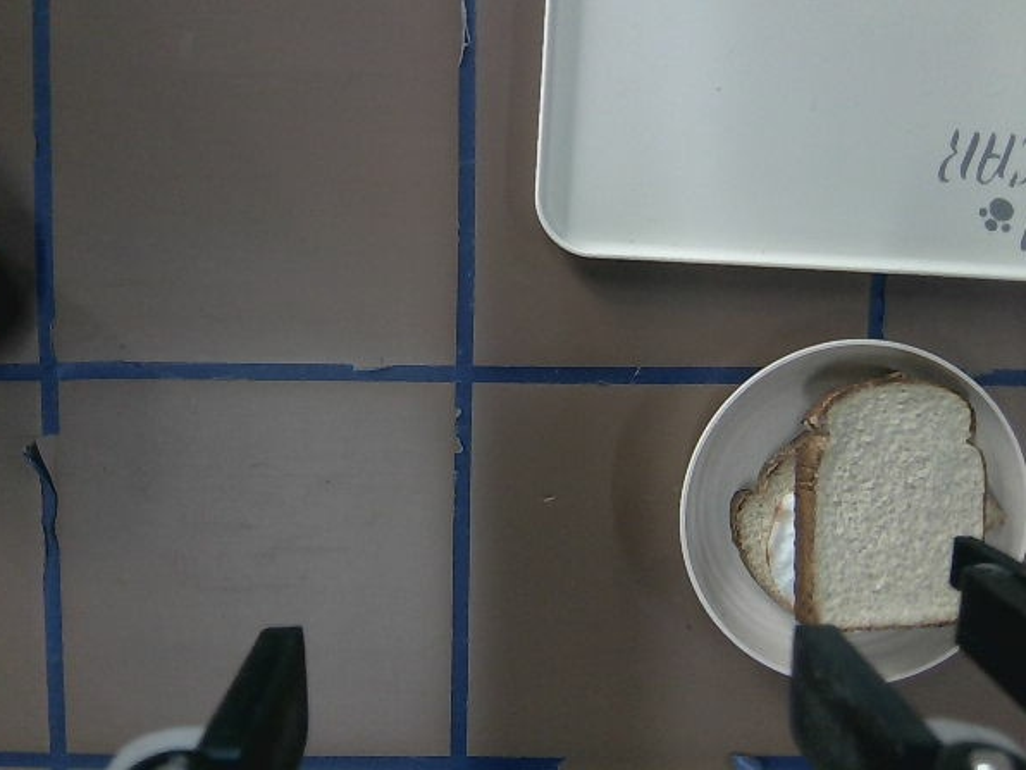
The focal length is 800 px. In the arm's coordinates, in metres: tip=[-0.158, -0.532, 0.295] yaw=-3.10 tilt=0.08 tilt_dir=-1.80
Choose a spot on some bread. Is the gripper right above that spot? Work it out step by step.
Bread: pixel (890, 464)
Going straight down, the gripper lands at: (494, 439)
Offset right in the image ≈ 0.215 m
Offset up in the image ≈ -0.015 m
Image right, in the arm's axes = (cos(yaw), sin(yaw)) = (cos(-3.10), sin(-3.10)) = (-0.999, -0.042)
Image up, in the arm's axes = (-sin(yaw), cos(yaw)) = (0.042, -0.999)
Move = offset right × image right + offset up × image up = 0.215 × (-0.999, -0.042) + (-0.015) × (0.042, -0.999) = (-0.215, 0.006) m
Goal = tip + move = (-0.158, -0.532) + (-0.215, 0.006) = (-0.373, -0.526) m
Distance to move = √((-0.215)² + 0.006²) = 0.215 m
Lined up (within 0.02 m)? 0.215 ≥ 0.02, so no
